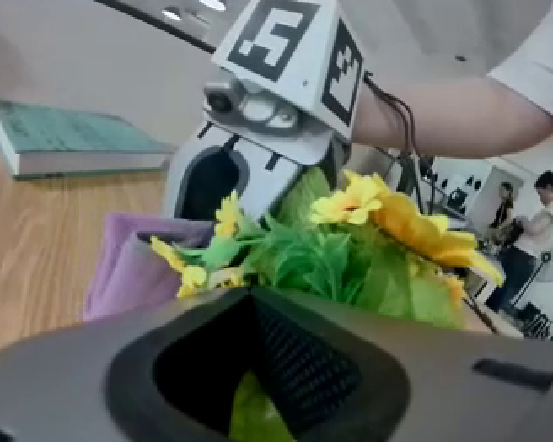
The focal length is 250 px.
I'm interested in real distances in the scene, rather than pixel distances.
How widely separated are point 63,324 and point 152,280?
0.259 feet

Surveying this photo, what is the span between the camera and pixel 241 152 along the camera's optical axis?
0.536 ft

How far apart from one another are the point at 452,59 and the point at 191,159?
18.975ft

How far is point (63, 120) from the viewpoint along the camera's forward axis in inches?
10.89

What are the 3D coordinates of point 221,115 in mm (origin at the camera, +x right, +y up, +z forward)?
(-38, 73, 164)

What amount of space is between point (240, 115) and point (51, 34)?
453 mm

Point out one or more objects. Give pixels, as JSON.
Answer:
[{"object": "green leaf", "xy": [255, 417]}]

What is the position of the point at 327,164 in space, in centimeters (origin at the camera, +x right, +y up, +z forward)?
(3.4, 3.6, 16.0)

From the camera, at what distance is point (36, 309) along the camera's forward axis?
123 mm

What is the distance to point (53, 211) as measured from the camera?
0.19 metres

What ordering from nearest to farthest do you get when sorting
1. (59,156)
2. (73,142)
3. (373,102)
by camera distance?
(373,102)
(59,156)
(73,142)

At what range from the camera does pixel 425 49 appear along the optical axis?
3.93 meters

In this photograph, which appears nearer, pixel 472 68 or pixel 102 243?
pixel 102 243

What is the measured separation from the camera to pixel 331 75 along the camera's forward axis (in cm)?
12.0

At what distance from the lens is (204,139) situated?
177mm

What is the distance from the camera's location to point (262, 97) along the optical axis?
144mm

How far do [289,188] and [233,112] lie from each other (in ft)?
0.21

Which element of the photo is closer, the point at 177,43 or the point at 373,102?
the point at 373,102
